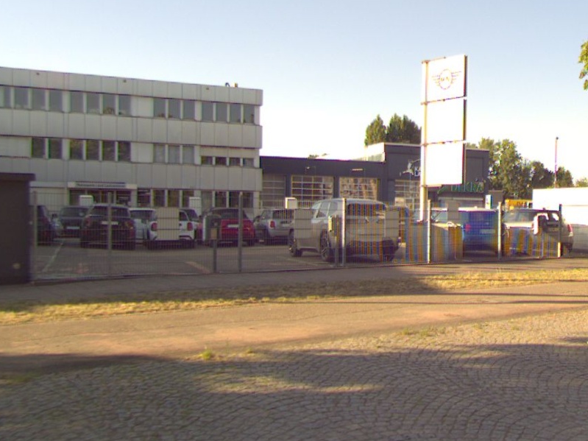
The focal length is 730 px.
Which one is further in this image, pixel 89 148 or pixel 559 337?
pixel 89 148

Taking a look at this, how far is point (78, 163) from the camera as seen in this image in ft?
202

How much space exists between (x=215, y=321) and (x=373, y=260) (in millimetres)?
9497

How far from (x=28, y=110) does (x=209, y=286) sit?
5240 cm

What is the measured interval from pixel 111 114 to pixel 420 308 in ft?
181

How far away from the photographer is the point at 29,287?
12.7 m

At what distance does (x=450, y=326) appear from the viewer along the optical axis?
8.83 meters

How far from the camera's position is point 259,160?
65.5 metres

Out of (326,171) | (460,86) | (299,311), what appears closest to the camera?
(299,311)

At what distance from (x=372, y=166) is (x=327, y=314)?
6635cm

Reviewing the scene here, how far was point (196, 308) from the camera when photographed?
10164 millimetres

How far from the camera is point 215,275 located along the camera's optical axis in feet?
46.0

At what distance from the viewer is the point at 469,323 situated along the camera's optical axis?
9001mm

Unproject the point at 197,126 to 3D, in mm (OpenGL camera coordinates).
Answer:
(-7778, 7579, -63877)

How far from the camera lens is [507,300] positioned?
11.0 metres

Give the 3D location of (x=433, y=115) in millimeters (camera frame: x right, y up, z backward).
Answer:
(3849, 2789, -19890)

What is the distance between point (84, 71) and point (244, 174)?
14.5m

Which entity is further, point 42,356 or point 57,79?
point 57,79

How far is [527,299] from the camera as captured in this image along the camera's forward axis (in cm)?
1109

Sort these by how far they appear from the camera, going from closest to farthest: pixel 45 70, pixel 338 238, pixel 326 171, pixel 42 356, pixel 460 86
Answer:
pixel 42 356, pixel 338 238, pixel 460 86, pixel 45 70, pixel 326 171

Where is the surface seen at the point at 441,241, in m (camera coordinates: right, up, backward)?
(3.95, -0.55, -19.27)

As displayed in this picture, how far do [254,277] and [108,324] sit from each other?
5028 millimetres

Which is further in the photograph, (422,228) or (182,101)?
(182,101)
